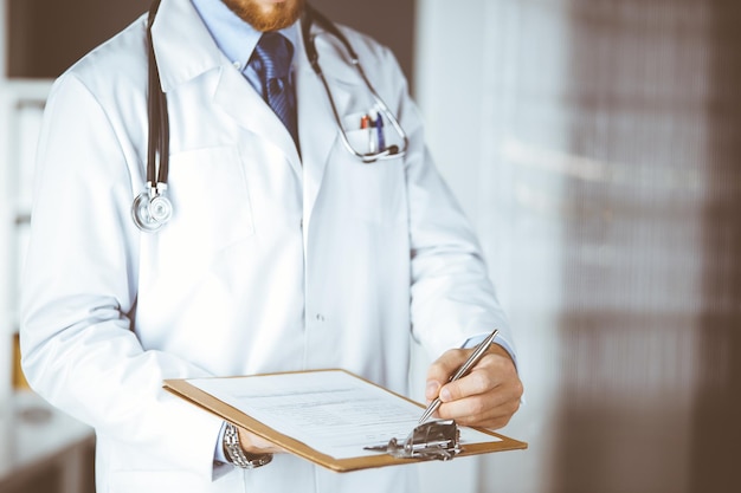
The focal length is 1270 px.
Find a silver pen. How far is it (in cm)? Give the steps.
Pixel: (462, 371)
Opposite edges: (419, 422), (497, 329)
Size in the image = √((497 − 419)² + (422 − 329)²) = 121 px
Physical size ≈ 11.9 cm
Distance from the camera = focal length × physical size / size in the image = 1270 × 11.9 / 121 = 124.9 cm
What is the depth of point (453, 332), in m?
1.399
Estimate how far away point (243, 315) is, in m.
1.360
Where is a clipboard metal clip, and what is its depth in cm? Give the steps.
Pixel: (426, 442)
Opposite edges: (366, 449), (459, 436)
Size in the image = √((459 − 366)² + (449 − 436)²) = 94 px
Physical size ≈ 8.2 cm
Distance from the camera = focal length × physical size / size in the image = 1270 × 8.2 / 94 = 110.8 cm
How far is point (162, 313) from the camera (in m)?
1.333
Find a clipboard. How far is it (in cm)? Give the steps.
Pixel: (302, 447)
Opposite edges: (163, 387), (526, 447)
Size in the image = √((526 − 163)² + (447 − 387)²) = 368 px
Physical size ≈ 32.5 cm
Distance from the camera = focal length × physical size / size in the image = 1270 × 32.5 / 368 = 112.2 cm
